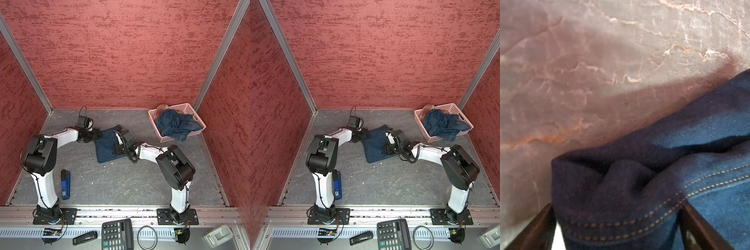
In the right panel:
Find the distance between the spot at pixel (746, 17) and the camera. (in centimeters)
19.0 cm, roughly.
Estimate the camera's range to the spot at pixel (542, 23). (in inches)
3.8 in, roughly.
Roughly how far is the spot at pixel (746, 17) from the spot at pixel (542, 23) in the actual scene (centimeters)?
22.4 cm
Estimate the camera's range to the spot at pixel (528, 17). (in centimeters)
The spot at pixel (528, 17) sits about 9.2 cm away.
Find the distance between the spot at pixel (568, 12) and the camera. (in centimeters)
I'd say 10.2 cm.
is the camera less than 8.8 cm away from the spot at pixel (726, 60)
No.
